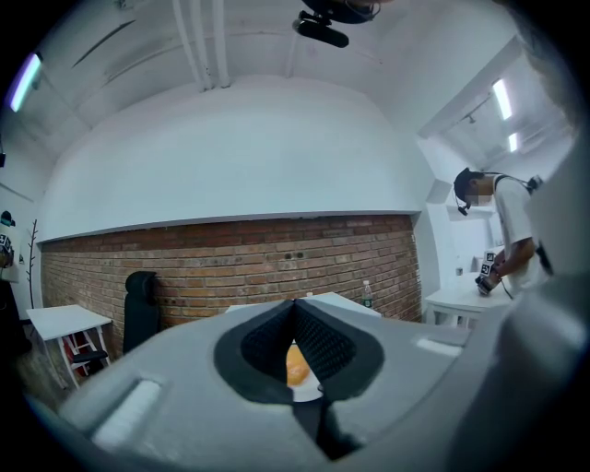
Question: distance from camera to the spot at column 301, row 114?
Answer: around 919 mm

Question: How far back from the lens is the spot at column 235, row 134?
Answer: around 781 mm

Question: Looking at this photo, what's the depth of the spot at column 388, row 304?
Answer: around 845 mm

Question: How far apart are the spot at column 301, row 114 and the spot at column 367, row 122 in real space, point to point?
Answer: around 686 mm

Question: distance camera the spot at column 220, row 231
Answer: around 769 mm

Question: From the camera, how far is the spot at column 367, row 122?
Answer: around 1052 mm

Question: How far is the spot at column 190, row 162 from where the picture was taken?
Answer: around 693 mm

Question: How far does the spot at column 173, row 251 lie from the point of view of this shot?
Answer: around 694 mm

